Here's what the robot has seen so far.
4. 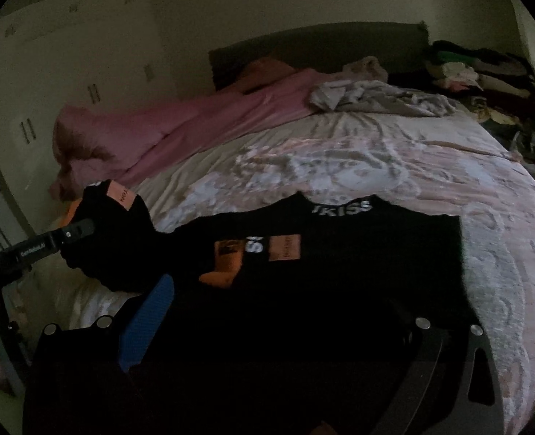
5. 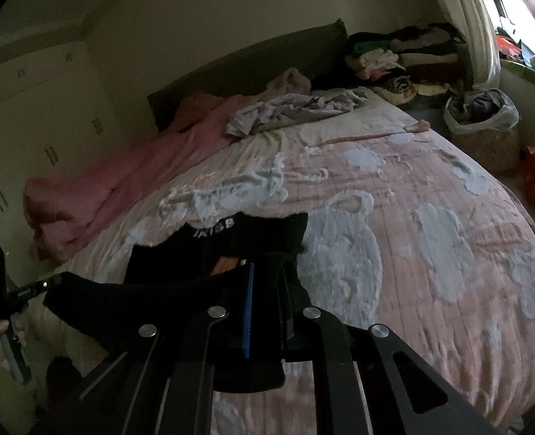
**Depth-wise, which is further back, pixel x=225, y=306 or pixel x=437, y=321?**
I'd go with pixel x=437, y=321.

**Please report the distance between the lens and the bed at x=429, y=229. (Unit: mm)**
Depth: 265 millimetres.

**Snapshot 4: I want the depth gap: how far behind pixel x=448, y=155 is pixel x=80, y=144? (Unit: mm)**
Pixel x=80, y=144 sits 113 millimetres further back.

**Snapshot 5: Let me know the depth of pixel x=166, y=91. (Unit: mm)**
The depth is 1943 millimetres.

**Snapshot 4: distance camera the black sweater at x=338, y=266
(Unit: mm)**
Around 255 millimetres.

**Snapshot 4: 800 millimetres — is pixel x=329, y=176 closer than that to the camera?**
Yes

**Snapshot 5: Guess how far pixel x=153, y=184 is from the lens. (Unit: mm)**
I'd say 938 millimetres.

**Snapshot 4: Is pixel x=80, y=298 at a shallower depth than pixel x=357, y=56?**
Yes

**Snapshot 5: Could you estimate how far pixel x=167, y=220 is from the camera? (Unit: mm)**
588 millimetres from the camera.

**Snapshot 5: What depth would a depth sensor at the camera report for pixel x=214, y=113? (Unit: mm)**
Close to 1363 millimetres.

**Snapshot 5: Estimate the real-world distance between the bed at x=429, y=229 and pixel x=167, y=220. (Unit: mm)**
I get 612 millimetres.

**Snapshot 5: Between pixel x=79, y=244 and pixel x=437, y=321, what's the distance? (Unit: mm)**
Somewhere around 1196 millimetres.

